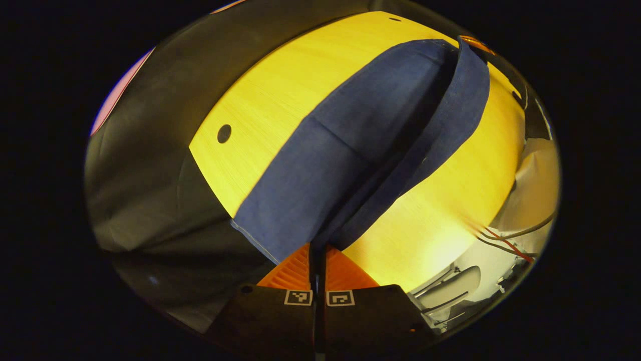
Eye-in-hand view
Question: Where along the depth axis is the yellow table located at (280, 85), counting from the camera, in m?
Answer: 0.283 m

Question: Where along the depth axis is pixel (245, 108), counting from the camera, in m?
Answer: 0.304 m

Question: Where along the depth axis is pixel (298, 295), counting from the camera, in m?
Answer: 0.064 m

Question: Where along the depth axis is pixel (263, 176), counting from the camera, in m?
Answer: 0.281 m

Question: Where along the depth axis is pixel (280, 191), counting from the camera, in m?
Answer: 0.270 m

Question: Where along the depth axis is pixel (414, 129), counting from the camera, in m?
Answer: 0.203 m

